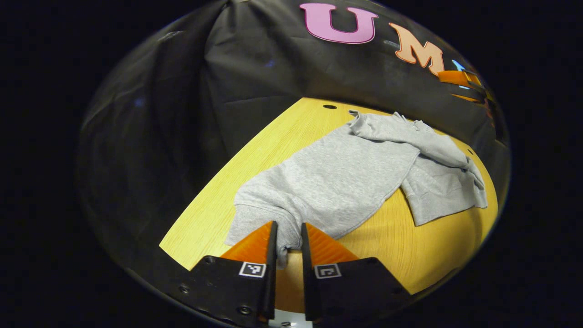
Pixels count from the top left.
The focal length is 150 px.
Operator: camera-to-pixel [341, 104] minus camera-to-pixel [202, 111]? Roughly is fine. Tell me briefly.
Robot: 0.09m more distance.
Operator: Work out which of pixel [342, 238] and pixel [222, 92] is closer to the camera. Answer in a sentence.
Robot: The closer one is pixel [342, 238].
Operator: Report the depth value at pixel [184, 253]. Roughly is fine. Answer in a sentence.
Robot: I'd say 0.11m.
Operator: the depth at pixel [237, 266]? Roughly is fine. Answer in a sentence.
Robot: I'd say 0.06m.
